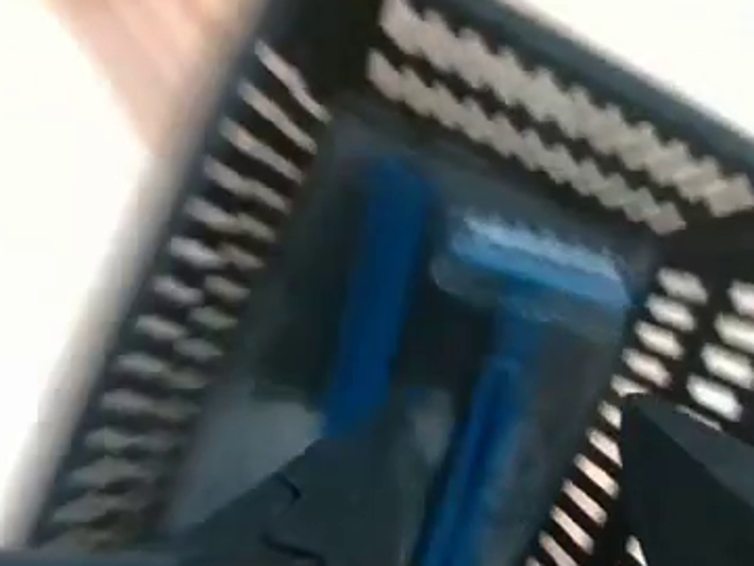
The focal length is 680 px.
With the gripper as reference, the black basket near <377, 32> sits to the left.
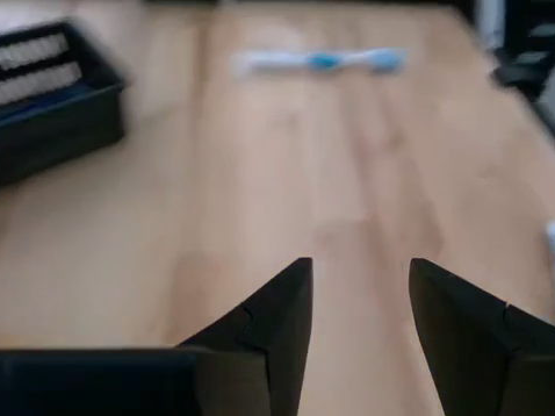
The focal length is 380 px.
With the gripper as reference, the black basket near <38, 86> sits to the left.
